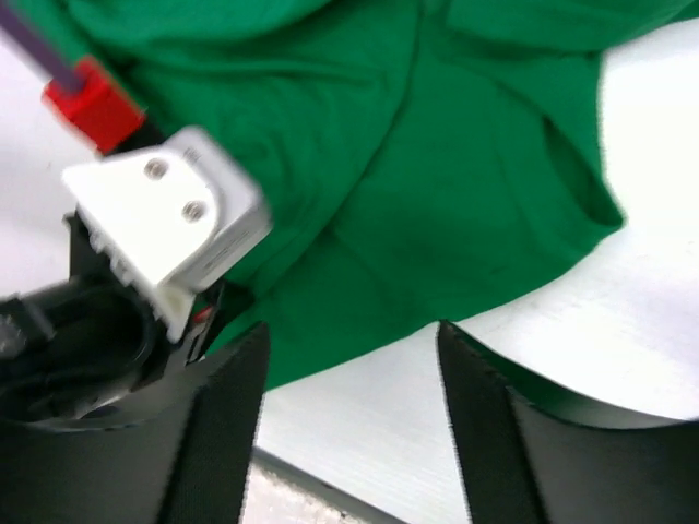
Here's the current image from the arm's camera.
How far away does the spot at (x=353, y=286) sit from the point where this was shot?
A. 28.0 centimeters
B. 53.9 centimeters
A.
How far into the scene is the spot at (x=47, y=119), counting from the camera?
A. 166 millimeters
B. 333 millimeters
B.
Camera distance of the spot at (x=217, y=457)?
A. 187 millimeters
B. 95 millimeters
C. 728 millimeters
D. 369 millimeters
B.
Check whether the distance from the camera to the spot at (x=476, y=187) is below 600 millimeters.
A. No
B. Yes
B.
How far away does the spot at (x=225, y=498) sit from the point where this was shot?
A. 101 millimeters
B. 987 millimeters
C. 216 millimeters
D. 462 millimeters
A.
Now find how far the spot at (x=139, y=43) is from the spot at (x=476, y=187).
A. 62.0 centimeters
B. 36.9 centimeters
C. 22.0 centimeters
C.
